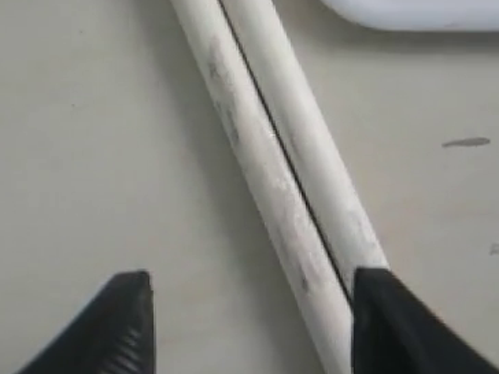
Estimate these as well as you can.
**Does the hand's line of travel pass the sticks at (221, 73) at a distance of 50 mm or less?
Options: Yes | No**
Yes

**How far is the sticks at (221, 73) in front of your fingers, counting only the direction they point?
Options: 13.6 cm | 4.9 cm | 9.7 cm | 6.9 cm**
9.7 cm

